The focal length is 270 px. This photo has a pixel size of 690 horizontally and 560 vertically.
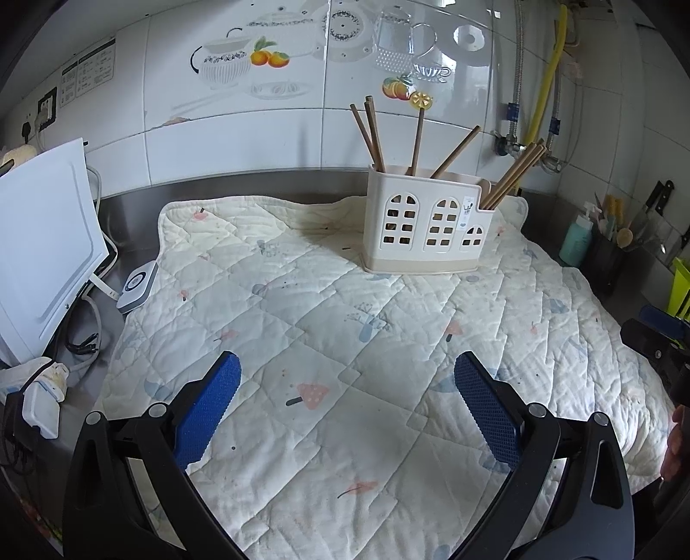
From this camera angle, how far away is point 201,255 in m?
0.388

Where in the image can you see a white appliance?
(48,241)

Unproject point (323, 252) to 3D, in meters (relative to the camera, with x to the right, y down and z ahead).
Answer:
(-0.038, -0.040, 0.409)

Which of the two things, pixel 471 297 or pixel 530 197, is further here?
pixel 530 197

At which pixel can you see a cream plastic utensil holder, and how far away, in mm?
(425, 226), 339 mm

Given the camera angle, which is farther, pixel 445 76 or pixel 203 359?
pixel 445 76

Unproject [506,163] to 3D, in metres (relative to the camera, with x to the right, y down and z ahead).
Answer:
(0.364, -0.264, 0.489)

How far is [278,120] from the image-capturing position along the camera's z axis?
1.233 ft

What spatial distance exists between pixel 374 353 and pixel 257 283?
0.588 feet

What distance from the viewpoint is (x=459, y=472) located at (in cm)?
15.3

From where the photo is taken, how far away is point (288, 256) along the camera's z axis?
15.52 inches

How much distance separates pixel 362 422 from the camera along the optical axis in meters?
0.194

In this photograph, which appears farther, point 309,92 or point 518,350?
point 309,92

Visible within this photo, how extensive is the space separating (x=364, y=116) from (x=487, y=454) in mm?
495

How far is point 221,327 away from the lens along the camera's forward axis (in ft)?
0.876

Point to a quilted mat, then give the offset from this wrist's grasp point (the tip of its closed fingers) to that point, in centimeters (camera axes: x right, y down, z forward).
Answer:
(345,336), offset (-0.2, 2.6, 14.1)

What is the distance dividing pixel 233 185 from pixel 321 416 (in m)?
0.382

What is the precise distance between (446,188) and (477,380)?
0.277 m

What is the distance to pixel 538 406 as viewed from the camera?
6.3 centimetres

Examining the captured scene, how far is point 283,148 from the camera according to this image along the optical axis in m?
0.407
